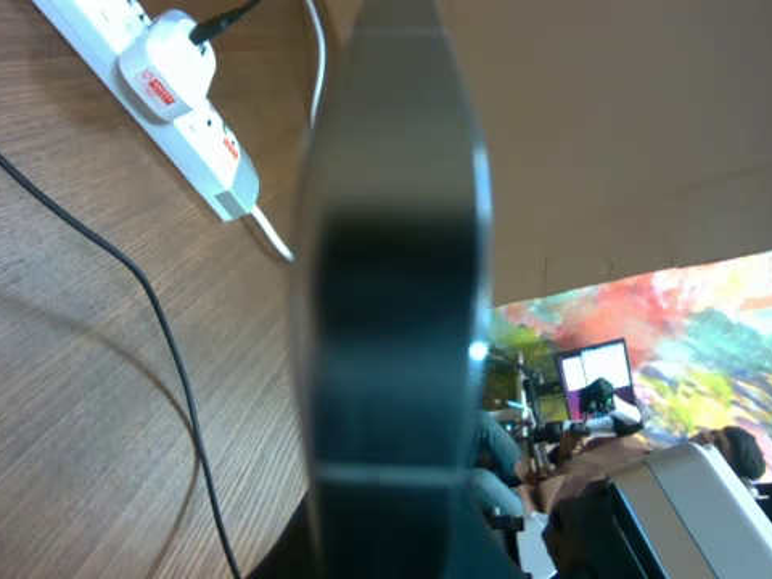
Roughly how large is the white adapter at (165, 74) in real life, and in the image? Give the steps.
Actual size ≈ 4.9 cm
Opposite edges: (142, 97), (197, 45)
Size in pixels = √((197 − 142)² + (97 − 45)²) = 76 px
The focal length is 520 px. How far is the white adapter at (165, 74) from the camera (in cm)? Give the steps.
Depth = focal length × actual size / size in pixels = 520 × 4.9 / 76 = 33.5 cm
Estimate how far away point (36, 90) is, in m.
0.29
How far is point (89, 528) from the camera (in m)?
0.26
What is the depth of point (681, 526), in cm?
11.4
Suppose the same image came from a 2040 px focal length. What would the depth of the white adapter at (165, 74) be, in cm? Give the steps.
Depth = focal length × actual size / size in pixels = 2040 × 4.9 / 76 = 131.5 cm
